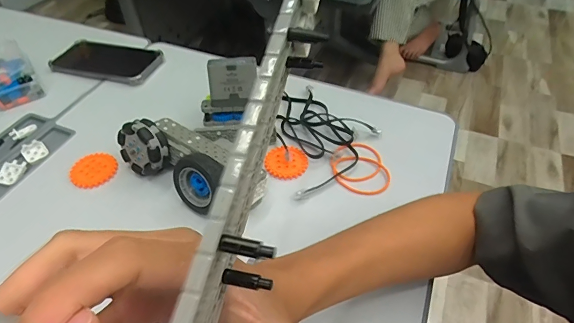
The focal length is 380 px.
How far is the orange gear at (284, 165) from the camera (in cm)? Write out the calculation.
Endpoints: (264, 162), (309, 162)
Actual span ≈ 5.4 cm
Apparent span = 309 − 264 = 45 px
Depth = focal length × actual span ÷ apparent span = 380 × 5.4 ÷ 45 = 45.6 cm
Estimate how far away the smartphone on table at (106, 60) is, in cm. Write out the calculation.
Endpoints: (58, 55), (155, 69)
Actual span ≈ 15.1 cm
Apparent span = √((155 − 58)² + (69 − 55)²) = 98 px
Depth = focal length × actual span ÷ apparent span = 380 × 15.1 ÷ 98 = 58.6 cm
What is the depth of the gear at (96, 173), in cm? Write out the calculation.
Endpoints: (70, 181), (116, 159)
Actual span ≈ 6.0 cm
Apparent span = √((116 − 70)² + (181 − 159)²) = 51 px
Depth = focal length × actual span ÷ apparent span = 380 × 6.0 ÷ 51 = 44.7 cm
